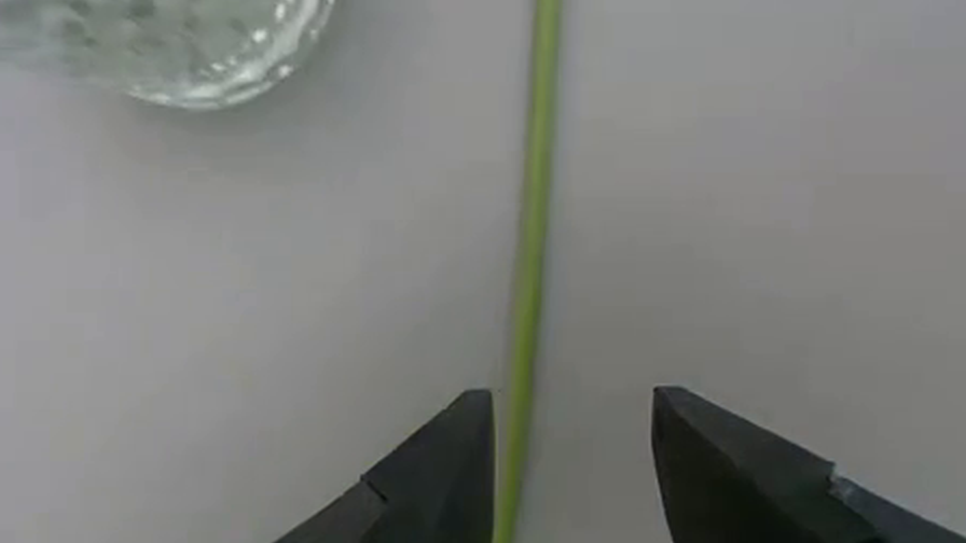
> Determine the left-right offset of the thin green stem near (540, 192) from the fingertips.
0.1 inches to the left
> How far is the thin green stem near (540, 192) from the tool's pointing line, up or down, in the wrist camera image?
1.1 inches up
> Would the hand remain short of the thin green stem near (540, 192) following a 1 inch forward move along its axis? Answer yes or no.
yes
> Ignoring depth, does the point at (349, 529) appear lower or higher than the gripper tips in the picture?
lower
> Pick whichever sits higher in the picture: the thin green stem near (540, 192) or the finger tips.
the thin green stem near (540, 192)
